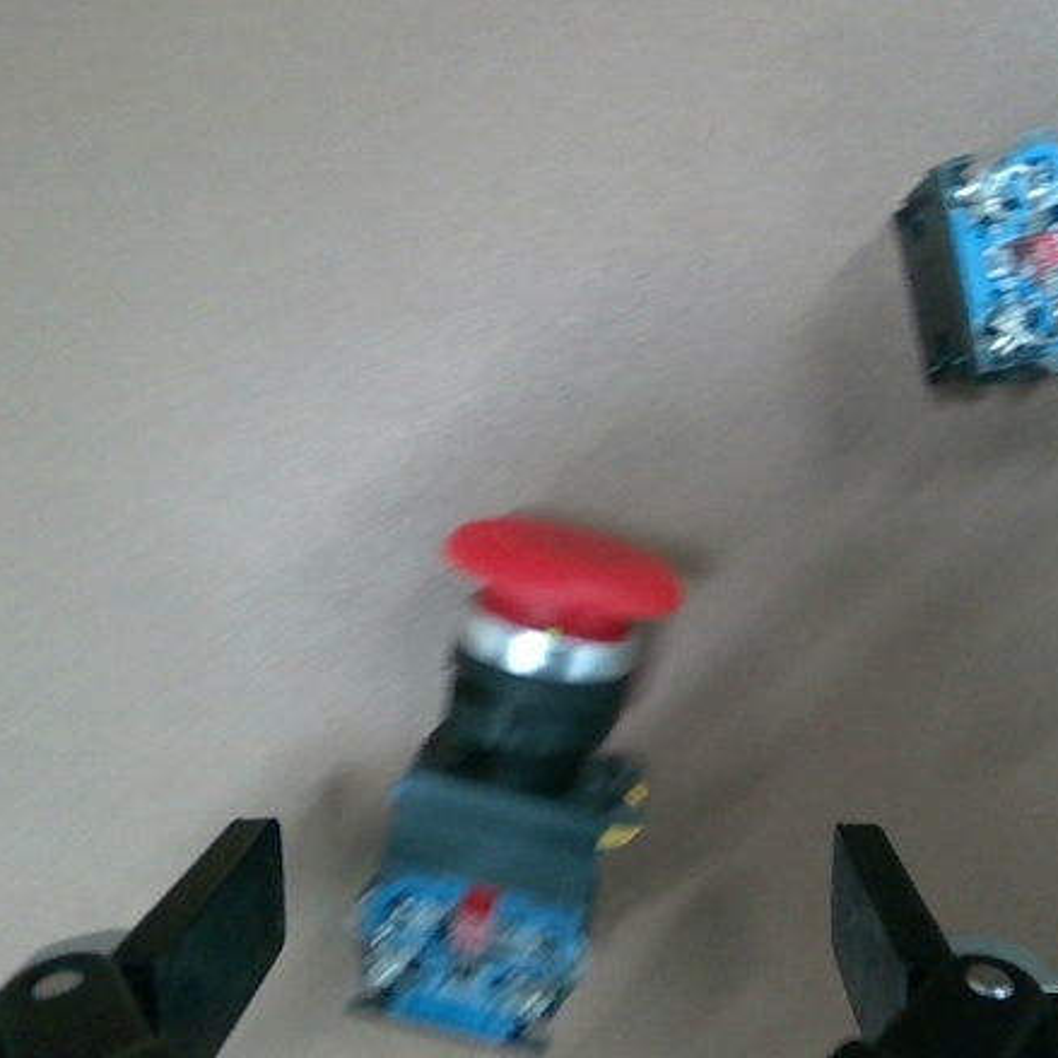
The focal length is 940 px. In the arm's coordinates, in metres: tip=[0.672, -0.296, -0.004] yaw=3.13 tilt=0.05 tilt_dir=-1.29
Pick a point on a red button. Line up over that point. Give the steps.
Red button: at (567, 577)
Spot straight below the gripper: (561, 843)
Offset right in the image ~ 0.003 m
Offset up in the image ~ 0.050 m
Image right, in the arm's axes = (cos(yaw), sin(yaw)) = (cos(3.13), sin(3.13)) = (-1.000, 0.012)
Image up, in the arm's axes = (-sin(yaw), cos(yaw)) = (-0.012, -1.000)
Move = offset right * image right + offset up * image up = 0.003 * (-1.000, 0.012) + 0.050 * (-0.012, -1.000) = (-0.004, -0.050) m
Goal = tip + move = (0.672, -0.296) + (-0.004, -0.050) = (0.668, -0.346) m
Length of the move = sqrt((-0.004)**2 + (-0.050)**2) = 0.050 m
Lined up before the move (within 0.02 m)? 0.050 >= 0.02, so no
